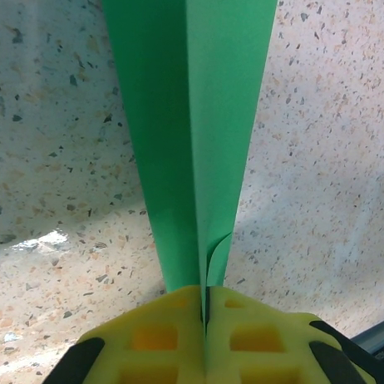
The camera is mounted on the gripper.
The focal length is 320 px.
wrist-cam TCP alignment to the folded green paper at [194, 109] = left 0 centimeters and up 5 centimeters
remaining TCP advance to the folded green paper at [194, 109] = 4 centimeters
